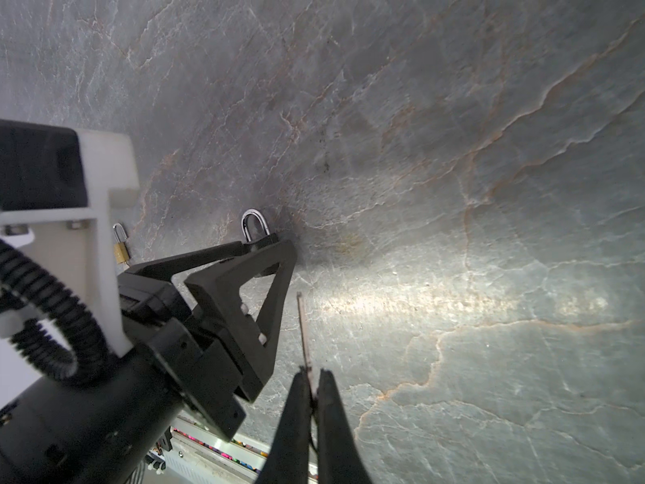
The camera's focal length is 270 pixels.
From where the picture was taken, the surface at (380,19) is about 13.8 cm away.
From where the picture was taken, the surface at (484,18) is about 11.8 cm away.
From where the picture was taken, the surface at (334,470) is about 5.6 cm away.
